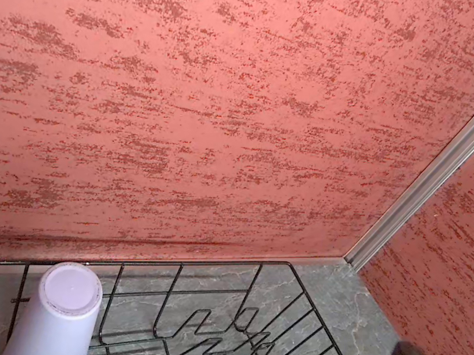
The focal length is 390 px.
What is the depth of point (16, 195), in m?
0.486
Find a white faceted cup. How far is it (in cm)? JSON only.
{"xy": [48, 344], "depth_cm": 36.3}
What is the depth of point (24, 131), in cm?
43.1
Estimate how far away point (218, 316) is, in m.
0.630
